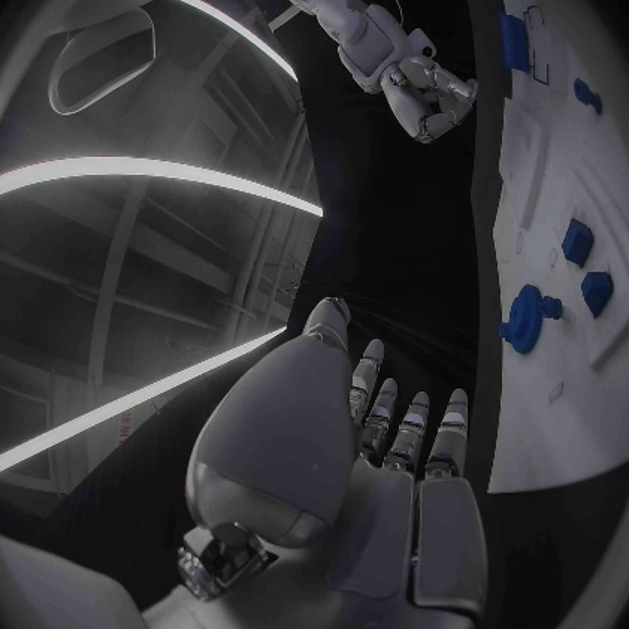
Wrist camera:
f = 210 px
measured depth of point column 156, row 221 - 1.64 meters
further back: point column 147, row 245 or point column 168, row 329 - point column 168, row 329
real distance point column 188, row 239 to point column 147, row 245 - 0.49 meters
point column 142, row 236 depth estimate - 1.49 meters
